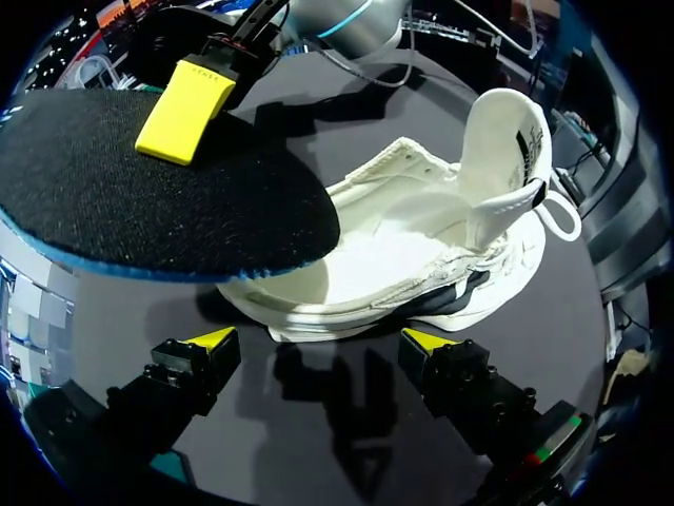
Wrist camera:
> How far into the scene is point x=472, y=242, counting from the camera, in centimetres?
about 9.0 centimetres
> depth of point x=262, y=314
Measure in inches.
about 4.4 inches
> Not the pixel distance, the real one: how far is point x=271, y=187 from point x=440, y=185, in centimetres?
about 10.3 centimetres
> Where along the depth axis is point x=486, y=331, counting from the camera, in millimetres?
about 163 millimetres
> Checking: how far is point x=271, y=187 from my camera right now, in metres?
about 0.082 metres
